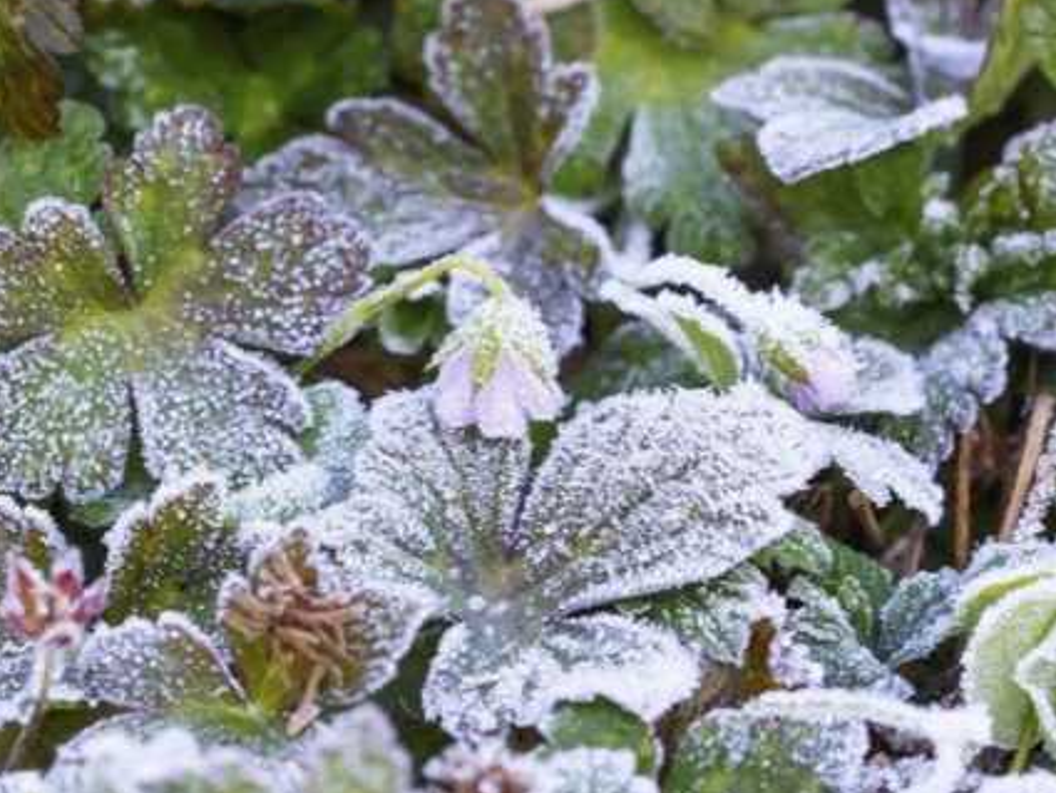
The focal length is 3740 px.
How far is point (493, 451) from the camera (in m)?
0.480
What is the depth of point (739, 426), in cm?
47.9
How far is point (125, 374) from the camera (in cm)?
50.0
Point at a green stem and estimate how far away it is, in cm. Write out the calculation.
Pixel: (396, 297)
Edges: (299, 364), (485, 262)
Size in the image = √((485 − 299)² + (364 − 262)²) = 212 px
Actual size ≈ 2.7 cm
Depth = focal length × actual size ÷ size in the image = 3740 × 2.7 ÷ 212 = 47.6 cm
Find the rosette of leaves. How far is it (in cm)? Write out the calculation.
Pixel: (565, 540)
Edges: (356, 585), (826, 463)
Size in the image = √((826 − 356)² + (585 − 463)²) = 486 px
Actual size ≈ 6.1 cm
Depth = focal length × actual size ÷ size in the image = 3740 × 6.1 ÷ 486 = 46.9 cm
